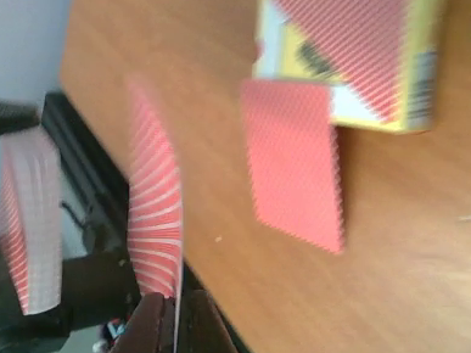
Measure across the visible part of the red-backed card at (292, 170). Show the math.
Actual size ≈ 8.6 cm
Endpoints: (283, 82), (300, 238)
Apparent size = √((300 - 283)² + (238 - 82)²) = 157 px
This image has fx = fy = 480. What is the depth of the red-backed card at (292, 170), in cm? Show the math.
Depth = focal length × actual size / apparent size = 480 × 8.6 / 157 = 26.3 cm
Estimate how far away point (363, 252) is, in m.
0.229
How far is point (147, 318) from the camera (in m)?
0.077
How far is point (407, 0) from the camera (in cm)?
18.4
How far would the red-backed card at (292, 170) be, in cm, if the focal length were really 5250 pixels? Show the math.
Depth = focal length × actual size / apparent size = 5250 × 8.6 / 157 = 287.6 cm
